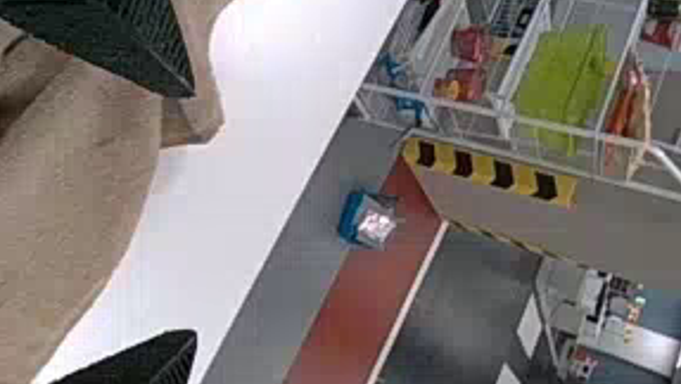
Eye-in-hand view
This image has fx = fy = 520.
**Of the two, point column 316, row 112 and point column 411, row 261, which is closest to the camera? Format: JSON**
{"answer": "point column 316, row 112"}

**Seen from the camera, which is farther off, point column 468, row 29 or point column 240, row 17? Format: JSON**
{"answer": "point column 468, row 29"}

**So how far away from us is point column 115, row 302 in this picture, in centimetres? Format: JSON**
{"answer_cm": 41}

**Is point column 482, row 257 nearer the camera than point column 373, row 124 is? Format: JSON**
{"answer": false}

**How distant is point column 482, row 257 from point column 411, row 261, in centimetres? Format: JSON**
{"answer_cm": 140}

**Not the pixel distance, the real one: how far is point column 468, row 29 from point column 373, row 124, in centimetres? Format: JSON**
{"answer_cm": 63}

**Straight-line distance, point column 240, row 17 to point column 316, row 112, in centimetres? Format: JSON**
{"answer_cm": 14}

